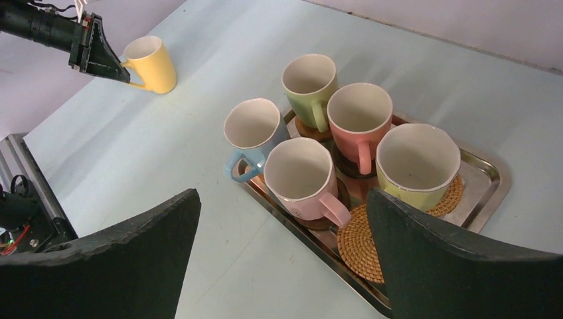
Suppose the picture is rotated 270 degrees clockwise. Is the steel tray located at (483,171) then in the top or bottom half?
top

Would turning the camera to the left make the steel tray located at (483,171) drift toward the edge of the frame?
yes

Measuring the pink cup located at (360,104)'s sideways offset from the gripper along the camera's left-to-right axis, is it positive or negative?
positive

